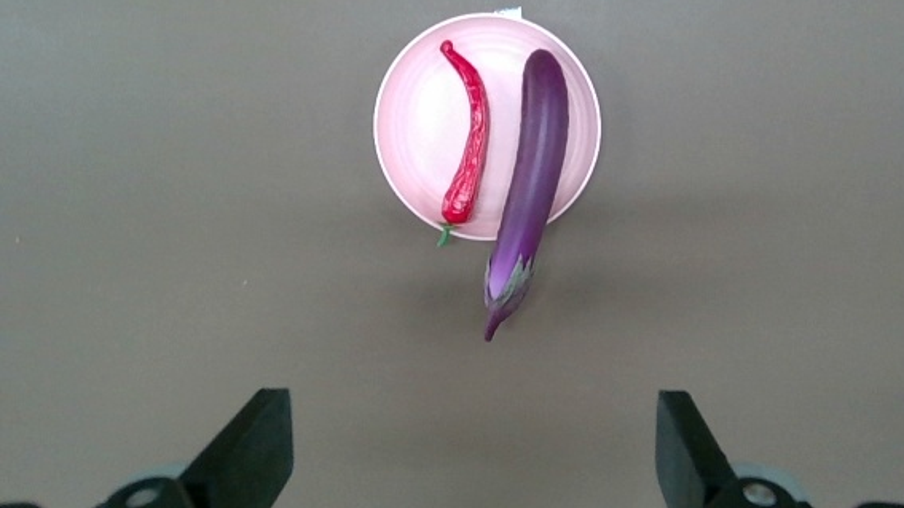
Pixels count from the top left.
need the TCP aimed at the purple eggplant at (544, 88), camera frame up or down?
up
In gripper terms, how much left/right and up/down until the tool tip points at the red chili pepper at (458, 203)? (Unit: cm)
left 4.0, up 0.1
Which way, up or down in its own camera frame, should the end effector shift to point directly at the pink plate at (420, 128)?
up
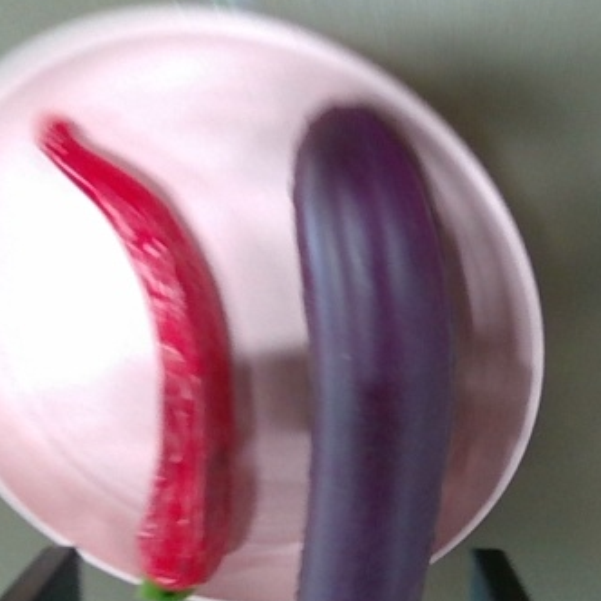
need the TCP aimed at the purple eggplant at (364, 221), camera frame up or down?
up
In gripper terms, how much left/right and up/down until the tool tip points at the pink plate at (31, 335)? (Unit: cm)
left 8.8, up 4.4
